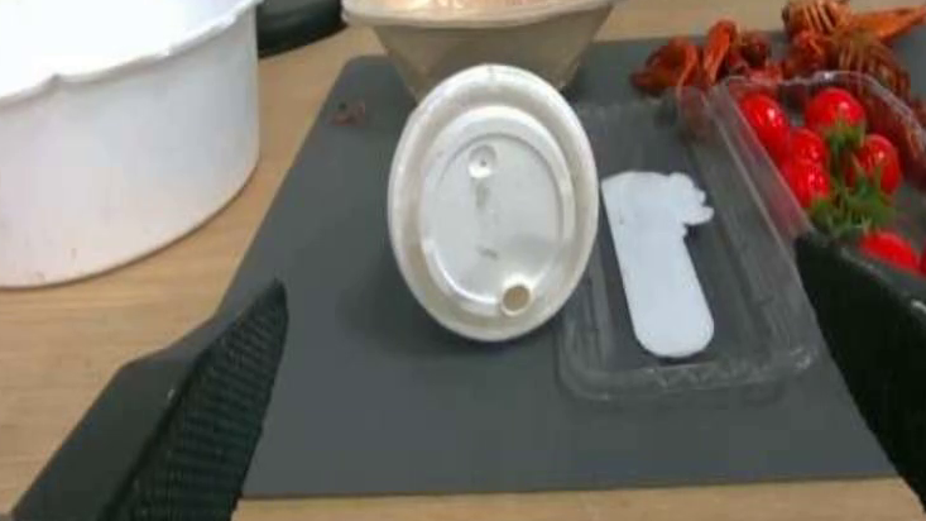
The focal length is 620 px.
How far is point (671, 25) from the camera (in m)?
0.593
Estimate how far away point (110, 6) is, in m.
0.458
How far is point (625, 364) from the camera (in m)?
0.258
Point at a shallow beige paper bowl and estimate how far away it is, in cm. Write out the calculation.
Location: (471, 23)
Edge pixels: (374, 28), (610, 11)
Apparent size = √((610 − 374)² + (28 − 11)²) = 237 px
Real size ≈ 16.1 cm
Depth = focal length × real size / apparent size = 620 × 16.1 / 237 = 42.1 cm
